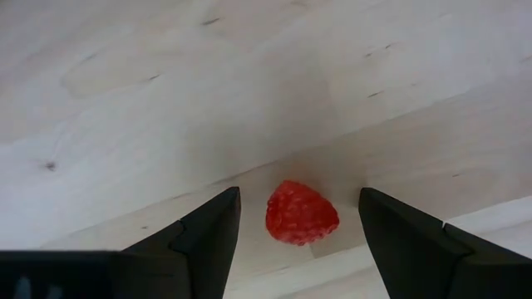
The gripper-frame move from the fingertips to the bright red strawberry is 0.2 cm to the right, 0.0 cm down and 1.0 cm back.
